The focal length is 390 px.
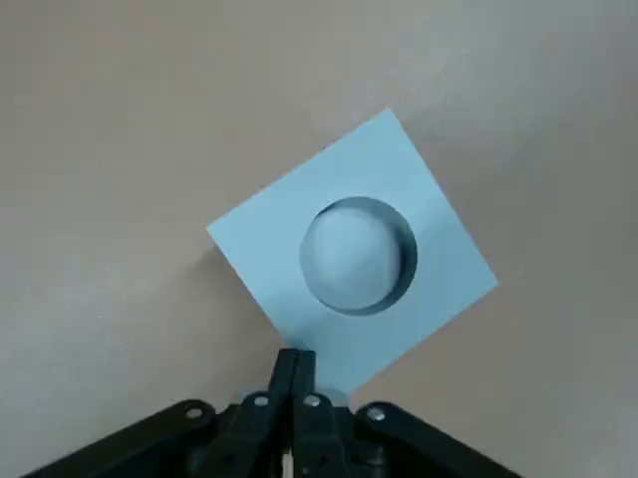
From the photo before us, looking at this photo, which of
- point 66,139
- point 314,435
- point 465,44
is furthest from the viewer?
point 465,44

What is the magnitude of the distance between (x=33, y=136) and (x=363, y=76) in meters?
0.198

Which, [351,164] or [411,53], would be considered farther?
[411,53]

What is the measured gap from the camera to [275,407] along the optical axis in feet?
0.357

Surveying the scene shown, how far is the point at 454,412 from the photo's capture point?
0.834 feet

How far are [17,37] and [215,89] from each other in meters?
0.112

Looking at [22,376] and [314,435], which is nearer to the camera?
[314,435]

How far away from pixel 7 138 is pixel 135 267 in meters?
0.102

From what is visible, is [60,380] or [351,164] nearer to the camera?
[351,164]

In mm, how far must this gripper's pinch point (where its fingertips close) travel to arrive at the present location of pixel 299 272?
39

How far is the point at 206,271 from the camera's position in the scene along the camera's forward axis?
0.771 ft

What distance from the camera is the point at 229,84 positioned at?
0.231 meters

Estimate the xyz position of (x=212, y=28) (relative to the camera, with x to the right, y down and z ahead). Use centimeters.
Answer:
(-6.4, -12.9, 22.8)

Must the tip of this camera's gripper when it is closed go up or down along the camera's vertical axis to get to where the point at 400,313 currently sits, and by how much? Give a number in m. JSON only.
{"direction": "up", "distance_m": 0.022}

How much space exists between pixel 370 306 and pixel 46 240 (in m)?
0.192

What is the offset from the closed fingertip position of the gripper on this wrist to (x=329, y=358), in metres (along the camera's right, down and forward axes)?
(0.012, -0.004, 0.004)

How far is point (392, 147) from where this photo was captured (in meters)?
0.160

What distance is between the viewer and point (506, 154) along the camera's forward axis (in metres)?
0.250

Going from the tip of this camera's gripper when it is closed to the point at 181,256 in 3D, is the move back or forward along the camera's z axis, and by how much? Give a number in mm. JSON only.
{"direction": "forward", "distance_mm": 77}

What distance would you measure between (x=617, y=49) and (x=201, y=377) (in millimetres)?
343

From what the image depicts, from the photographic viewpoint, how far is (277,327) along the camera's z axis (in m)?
0.157

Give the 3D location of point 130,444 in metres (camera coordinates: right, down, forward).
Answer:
(-0.044, 0.047, 0.089)

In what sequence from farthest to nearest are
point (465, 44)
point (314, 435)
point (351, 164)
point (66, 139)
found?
point (465, 44) > point (66, 139) > point (351, 164) > point (314, 435)

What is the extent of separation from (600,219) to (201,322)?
0.887 feet

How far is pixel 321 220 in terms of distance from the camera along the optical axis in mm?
170

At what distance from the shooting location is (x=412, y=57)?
0.793 feet

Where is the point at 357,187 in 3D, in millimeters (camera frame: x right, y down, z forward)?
(15, -23, 159)
